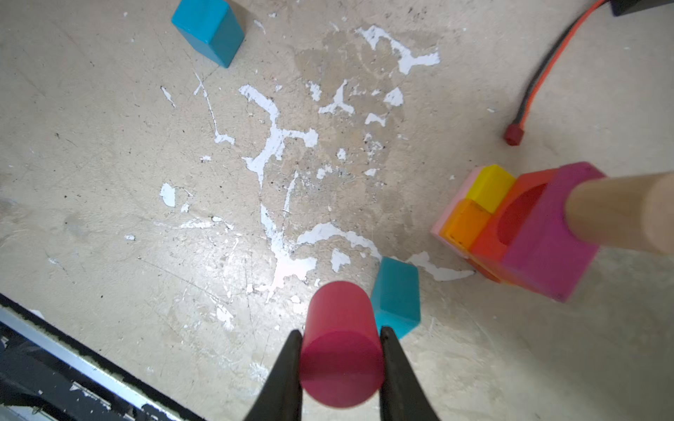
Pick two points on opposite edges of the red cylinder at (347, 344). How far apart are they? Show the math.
Real span ≈ 2.6 cm
Opposite edges: (302, 344), (380, 344)
Span in pixels = 380 - 302 = 78 px
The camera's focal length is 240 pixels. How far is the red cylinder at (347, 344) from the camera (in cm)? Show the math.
Distance from the camera = focal length · real span / span in pixels = 240 · 2.6 / 78 = 8.0 cm
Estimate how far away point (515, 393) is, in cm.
18.9
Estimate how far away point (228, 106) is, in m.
0.187
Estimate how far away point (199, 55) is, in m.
0.187
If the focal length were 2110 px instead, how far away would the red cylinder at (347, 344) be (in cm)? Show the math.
Distance from the camera = focal length · real span / span in pixels = 2110 · 2.6 / 78 = 70.3 cm
